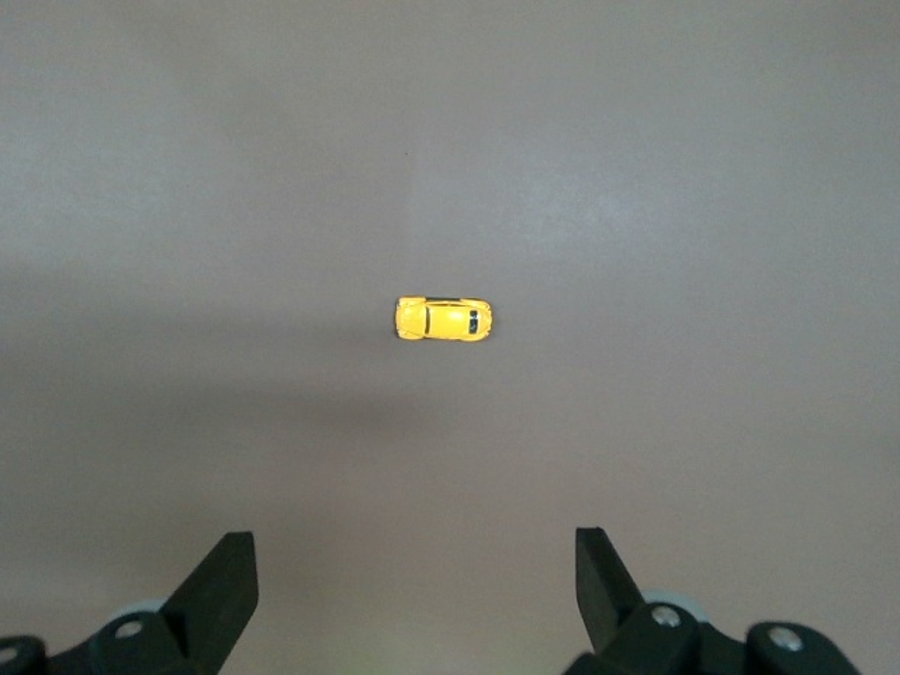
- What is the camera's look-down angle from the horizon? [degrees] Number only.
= 82
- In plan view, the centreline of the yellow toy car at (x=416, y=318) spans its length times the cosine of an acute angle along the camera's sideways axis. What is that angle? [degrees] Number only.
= 2
